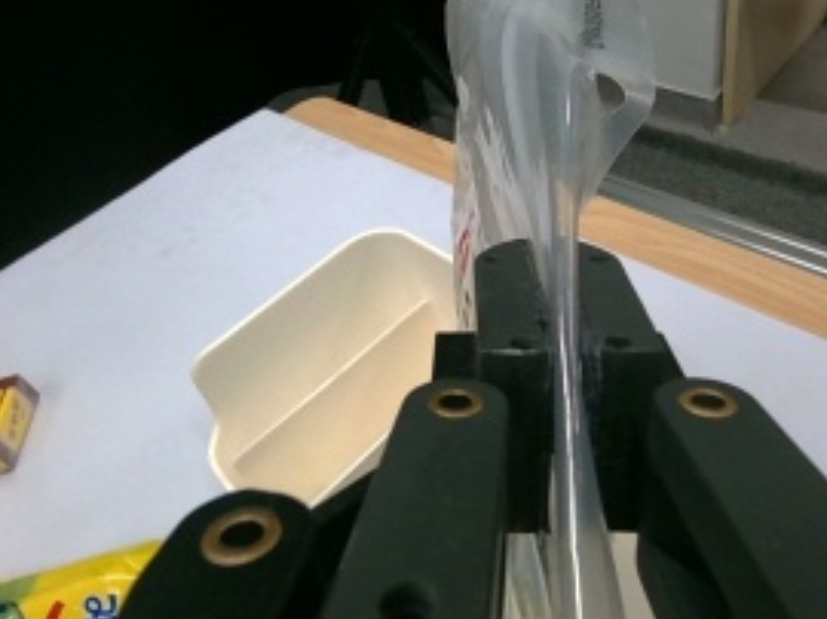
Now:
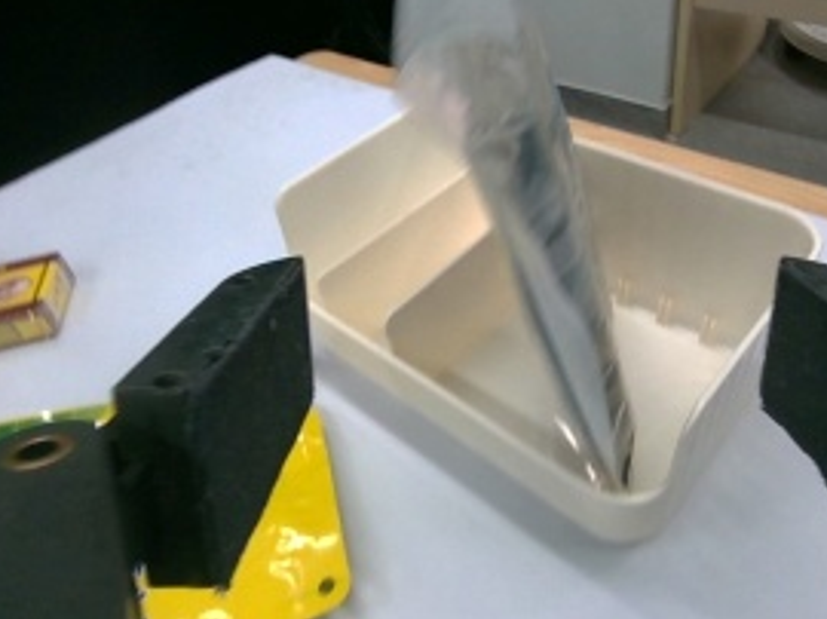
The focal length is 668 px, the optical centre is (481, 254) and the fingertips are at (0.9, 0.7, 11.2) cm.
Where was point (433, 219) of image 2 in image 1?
[381, 364]
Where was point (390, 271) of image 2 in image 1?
[322, 439]
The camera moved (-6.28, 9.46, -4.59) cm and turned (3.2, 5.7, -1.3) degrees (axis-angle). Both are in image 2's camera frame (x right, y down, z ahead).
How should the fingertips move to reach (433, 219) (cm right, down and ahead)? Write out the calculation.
Same point in image 1: (381, 364)
Lens distortion: small
Corrected for the turn = (381, 364) rotated by (-3.2, -5.7, 1.3) degrees = (307, 402)
Disparity in y = 402 − 219 = 183 px
Pixels from centre = 402 − 254 = 148 px
Depth = (focal length × move down − pixels from centre × move ahead) ÷ disparity = (668 × 9.46 − 148 × (-4.59)) ÷ 183 = (6319.28 − (-679.32)) ÷ 183 = 6998.6 ÷ 183 = 38.2 cm
Right of the camera = (x − centre x) × depth ÷ focal length = (433 − 481) × 38.2 ÷ 668 = -2.7 cm
Down from the camera = (y − centre y) × depth ÷ focal length = (219 − 254) × 38.2 ÷ 668 = -2.0 cm
Offset = (right, down, depth) − fingertips = (-2.7, -2.0, 38.2) − (0.9, 0.7, 11.2) = (-3.6, -2.7, 27.0) cm
Is that point where the fingertips would close? no
